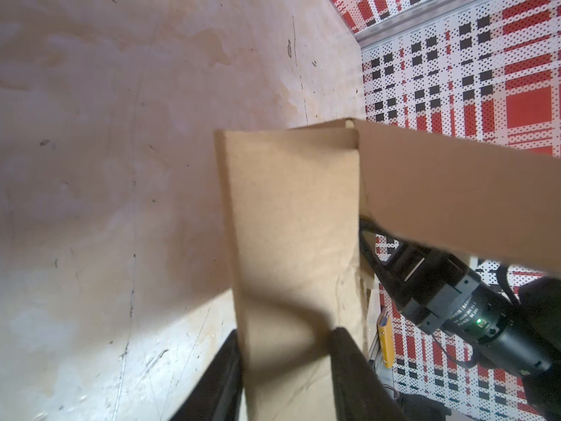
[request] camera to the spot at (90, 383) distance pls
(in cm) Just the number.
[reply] 13.3
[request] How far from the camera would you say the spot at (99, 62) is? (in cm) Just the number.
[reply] 14.1
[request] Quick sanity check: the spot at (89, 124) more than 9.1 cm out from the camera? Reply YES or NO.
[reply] YES
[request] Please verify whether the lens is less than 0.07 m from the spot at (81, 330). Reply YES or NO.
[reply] NO
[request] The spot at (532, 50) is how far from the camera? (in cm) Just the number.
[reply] 48.1
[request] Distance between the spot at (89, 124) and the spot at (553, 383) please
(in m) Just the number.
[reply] 0.396
